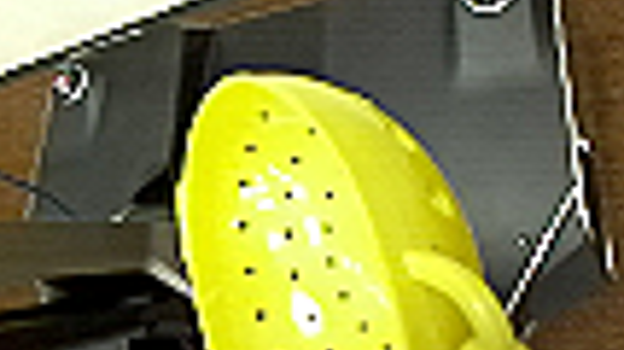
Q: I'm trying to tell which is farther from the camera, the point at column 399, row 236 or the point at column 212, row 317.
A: Probably the point at column 212, row 317.
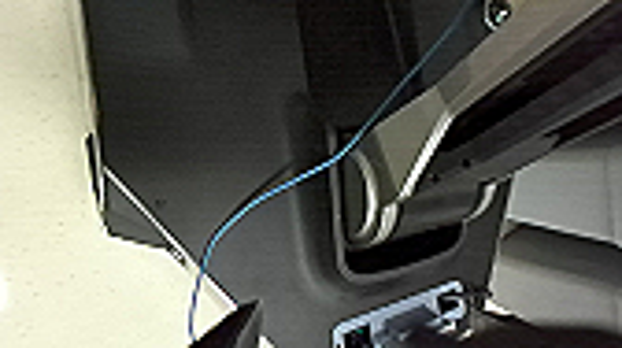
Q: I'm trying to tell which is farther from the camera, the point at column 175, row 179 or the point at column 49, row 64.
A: Probably the point at column 49, row 64.
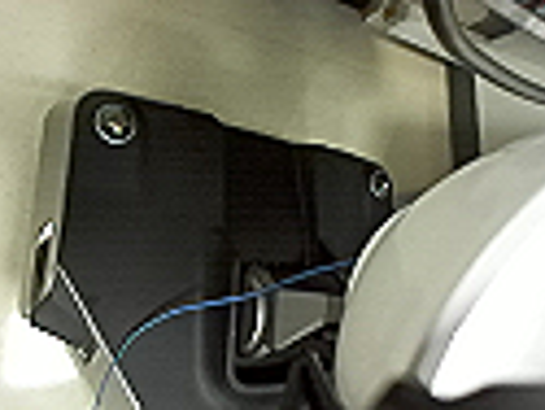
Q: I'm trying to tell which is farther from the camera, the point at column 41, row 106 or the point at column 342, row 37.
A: Probably the point at column 342, row 37.
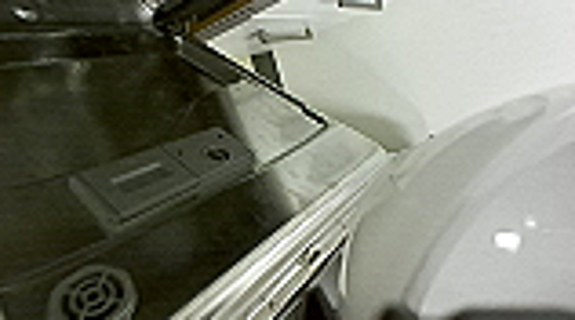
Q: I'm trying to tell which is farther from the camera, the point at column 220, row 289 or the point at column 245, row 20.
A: Probably the point at column 245, row 20.
